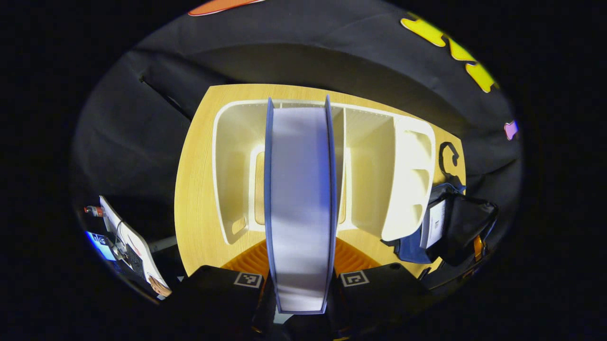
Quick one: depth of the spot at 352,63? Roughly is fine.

about 10 inches

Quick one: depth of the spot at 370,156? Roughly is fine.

about 10 inches

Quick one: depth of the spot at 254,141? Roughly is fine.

about 11 inches

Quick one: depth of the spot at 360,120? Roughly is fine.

about 8 inches

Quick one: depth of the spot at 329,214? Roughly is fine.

about 4 inches

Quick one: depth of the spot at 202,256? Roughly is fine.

about 10 inches

